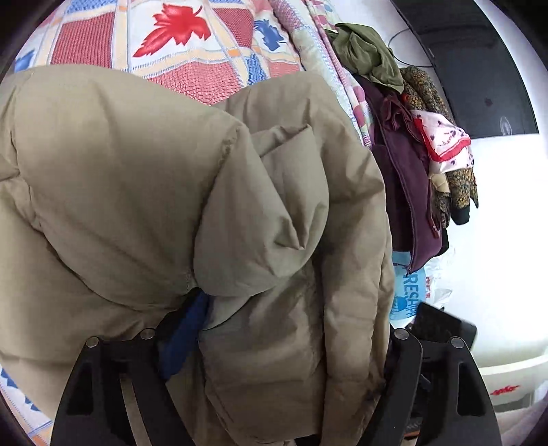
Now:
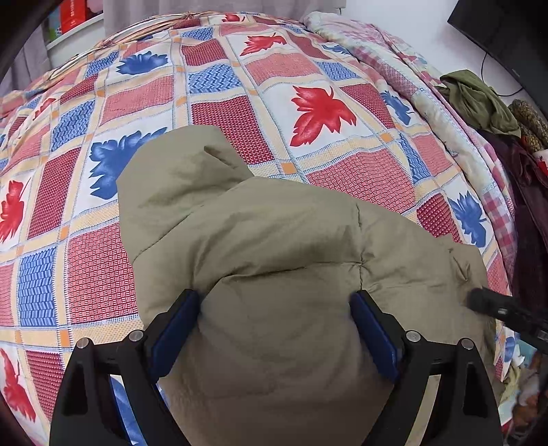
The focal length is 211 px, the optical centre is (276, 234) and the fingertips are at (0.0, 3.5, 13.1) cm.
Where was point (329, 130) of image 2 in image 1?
[175, 43]
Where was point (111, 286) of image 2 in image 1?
out of view
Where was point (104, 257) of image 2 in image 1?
out of view
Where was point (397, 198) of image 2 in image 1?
[219, 103]
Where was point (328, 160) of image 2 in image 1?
[162, 68]
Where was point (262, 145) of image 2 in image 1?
[107, 57]
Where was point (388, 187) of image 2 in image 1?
[214, 94]
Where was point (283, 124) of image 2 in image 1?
[135, 37]
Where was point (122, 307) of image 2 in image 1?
out of view
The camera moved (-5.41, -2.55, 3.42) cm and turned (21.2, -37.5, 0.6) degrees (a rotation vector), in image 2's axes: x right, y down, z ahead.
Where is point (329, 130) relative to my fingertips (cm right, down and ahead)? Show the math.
Match in image 1: (175, 43)
Lens distortion: too large to triangulate
Depth by eye ≈ 26.4 cm
Right of the camera ≈ 7.5 cm
Down from the camera ≈ -14.5 cm
From the fingertips = (right, down, depth) − fingertips = (7.5, -14.5, 26.4) − (0.0, 3.5, 13.1) = (7.5, -18.0, 13.3) cm
Would closing now pinch that exact spot? no
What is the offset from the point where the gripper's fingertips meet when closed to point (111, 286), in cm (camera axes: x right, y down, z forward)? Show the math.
Match in image 1: out of view, so can't triangulate
Depth by eye ≈ 15.0 cm
Right of the camera ≈ -15.6 cm
Down from the camera ≈ 4.9 cm
From the fingertips = (right, down, depth) − fingertips = (-15.6, 4.9, 15.0) − (0.0, 3.5, 13.1) = (-15.6, 1.4, 1.9) cm
Would closing now pinch that exact spot? no
